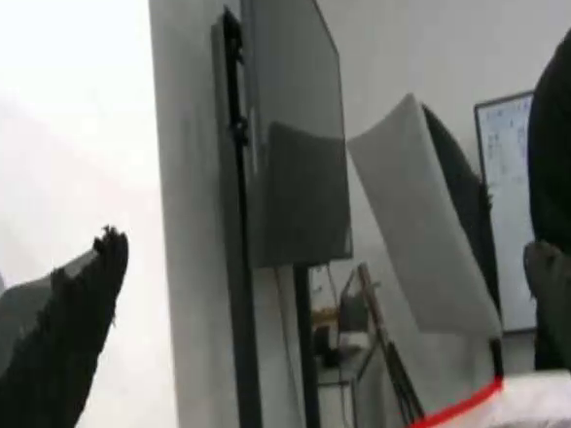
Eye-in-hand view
Roughly how far is the spot at column 506, row 89 from the spot at column 362, row 341 in the actual scene, in centimeters?
138cm
distance from camera to the spot at column 218, row 194, in centimeters?
111cm
The spot at column 419, row 118 closer than 80cm to the lens?
No
What's the camera's distance to the spot at column 506, row 89, in centimeters?
272cm
Which of the spot at column 144, row 199 and the spot at column 362, row 341 is at the greater distance from the camera?
The spot at column 362, row 341
Check: the spot at column 496, row 209 nearer than 400cm to camera?
Yes
need distance the spot at column 218, row 194 to the spot at column 419, row 118
In centimeters, please.
79cm
does the spot at column 21, row 16 sit further than 80cm away from the lens
Yes
